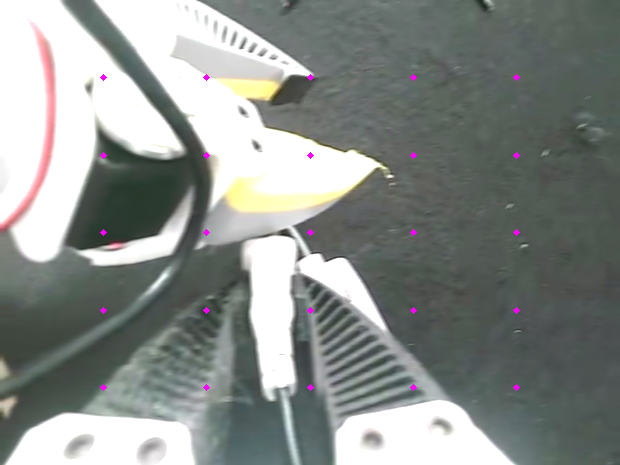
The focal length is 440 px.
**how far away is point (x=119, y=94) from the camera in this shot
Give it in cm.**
Point (x=119, y=94) is at a depth of 8.0 centimetres.

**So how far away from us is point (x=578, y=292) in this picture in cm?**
The image puts point (x=578, y=292) at a depth of 22.1 centimetres.

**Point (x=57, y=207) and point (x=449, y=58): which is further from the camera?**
Of the pair point (x=57, y=207) and point (x=449, y=58), the one farther out is point (x=449, y=58).

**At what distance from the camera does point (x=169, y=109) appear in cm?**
Looking through the camera, point (x=169, y=109) is about 7.5 centimetres away.

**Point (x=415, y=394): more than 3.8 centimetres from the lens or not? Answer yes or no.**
Yes

